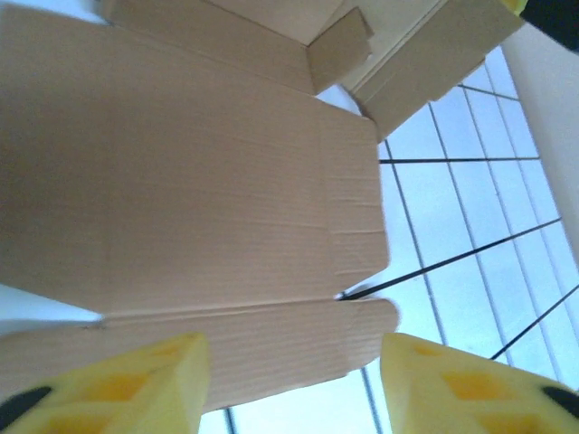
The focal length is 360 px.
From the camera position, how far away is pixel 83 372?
2.74 inches

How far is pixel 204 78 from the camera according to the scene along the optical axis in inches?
8.75

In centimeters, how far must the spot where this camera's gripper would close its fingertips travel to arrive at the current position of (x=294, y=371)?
12.6

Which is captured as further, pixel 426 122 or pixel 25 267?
pixel 426 122

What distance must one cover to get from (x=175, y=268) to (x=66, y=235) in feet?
0.17

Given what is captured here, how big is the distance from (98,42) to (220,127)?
7.7cm

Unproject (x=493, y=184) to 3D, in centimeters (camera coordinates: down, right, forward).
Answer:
(-4.2, 25.3, 43.6)

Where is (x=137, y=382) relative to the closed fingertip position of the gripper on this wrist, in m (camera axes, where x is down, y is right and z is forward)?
(-0.002, -0.031, -0.024)

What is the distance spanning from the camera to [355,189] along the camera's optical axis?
281 millimetres

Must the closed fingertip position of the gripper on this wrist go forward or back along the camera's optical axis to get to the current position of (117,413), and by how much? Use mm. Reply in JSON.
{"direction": "back", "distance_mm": 36}

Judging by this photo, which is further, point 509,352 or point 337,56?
point 509,352

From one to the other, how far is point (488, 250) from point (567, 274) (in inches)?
8.89

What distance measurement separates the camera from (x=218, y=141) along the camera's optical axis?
217 millimetres

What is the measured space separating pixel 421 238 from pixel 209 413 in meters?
0.23

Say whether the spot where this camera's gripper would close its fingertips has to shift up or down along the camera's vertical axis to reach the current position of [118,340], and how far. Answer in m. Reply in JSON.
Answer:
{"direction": "down", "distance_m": 0.020}

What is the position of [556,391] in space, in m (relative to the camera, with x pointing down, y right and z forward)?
(0.030, 0.047, 0.062)

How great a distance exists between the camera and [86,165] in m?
0.17

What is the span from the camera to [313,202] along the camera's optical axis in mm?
251

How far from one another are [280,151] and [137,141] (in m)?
0.09

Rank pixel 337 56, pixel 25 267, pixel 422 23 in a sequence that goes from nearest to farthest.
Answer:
pixel 25 267 → pixel 422 23 → pixel 337 56

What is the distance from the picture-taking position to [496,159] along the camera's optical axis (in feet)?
1.52

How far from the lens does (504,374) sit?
0.07 metres

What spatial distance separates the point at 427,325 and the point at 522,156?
1.212ft

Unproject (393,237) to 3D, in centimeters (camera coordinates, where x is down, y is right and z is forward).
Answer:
(1.5, 8.7, 29.4)

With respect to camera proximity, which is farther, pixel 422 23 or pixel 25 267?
pixel 422 23

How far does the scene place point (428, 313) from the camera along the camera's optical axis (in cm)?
29.7

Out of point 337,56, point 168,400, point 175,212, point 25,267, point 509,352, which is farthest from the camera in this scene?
point 509,352
